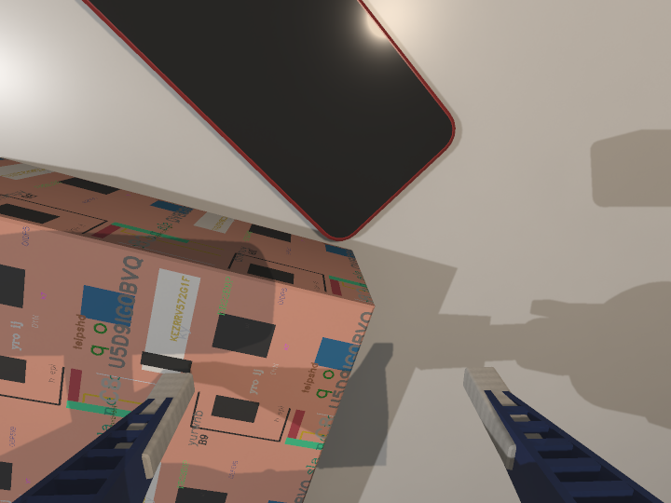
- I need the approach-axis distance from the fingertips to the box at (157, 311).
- 0.7 centimeters more.
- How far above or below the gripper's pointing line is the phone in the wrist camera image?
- Around 8.7 centimeters up, I think.
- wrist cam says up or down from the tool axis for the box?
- Up, toward the box.
